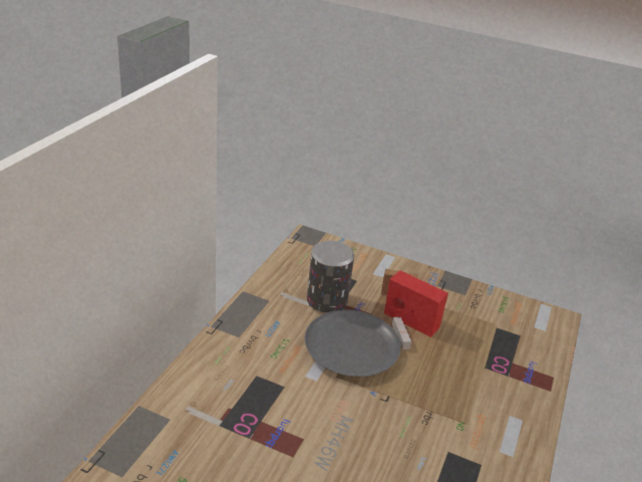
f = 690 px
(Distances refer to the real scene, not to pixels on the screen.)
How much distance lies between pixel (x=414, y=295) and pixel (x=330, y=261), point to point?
about 15.4 centimeters
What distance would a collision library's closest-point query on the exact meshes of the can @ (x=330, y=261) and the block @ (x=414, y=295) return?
about 6.6 centimeters
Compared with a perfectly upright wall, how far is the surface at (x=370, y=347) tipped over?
about 90 degrees
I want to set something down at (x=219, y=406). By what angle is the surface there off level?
about 0 degrees
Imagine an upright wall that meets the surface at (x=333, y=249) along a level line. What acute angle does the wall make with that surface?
about 90 degrees
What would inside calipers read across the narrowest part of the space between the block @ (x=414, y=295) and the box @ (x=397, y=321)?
about 0.6 centimeters
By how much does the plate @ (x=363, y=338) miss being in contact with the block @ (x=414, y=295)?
about 3.2 centimeters
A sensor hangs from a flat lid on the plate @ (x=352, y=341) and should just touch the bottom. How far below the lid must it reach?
about 1.1 centimeters
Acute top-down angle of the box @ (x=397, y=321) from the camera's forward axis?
about 15 degrees
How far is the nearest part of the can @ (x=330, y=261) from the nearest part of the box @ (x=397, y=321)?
about 8.7 centimeters
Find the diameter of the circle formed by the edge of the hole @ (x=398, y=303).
about 2.6 centimeters
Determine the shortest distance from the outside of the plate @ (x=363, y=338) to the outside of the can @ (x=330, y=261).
about 0.8 centimeters
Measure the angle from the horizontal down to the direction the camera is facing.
about 34 degrees
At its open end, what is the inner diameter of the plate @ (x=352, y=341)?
about 15.6 centimeters
